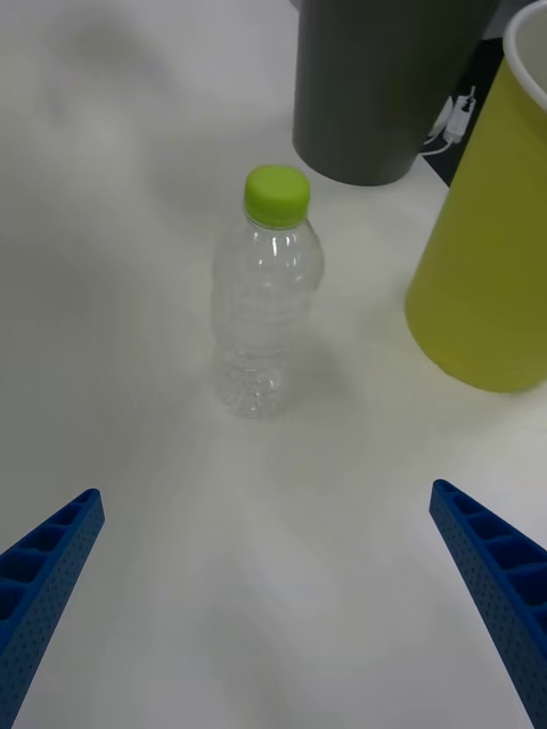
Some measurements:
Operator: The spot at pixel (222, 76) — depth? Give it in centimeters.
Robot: 62.5cm
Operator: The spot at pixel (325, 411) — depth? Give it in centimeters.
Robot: 38.3cm
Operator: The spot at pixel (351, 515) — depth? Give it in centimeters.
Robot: 34.1cm
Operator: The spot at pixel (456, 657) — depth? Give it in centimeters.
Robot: 29.9cm
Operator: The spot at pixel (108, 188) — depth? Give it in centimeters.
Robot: 48.6cm
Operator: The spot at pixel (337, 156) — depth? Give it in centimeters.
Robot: 51.0cm
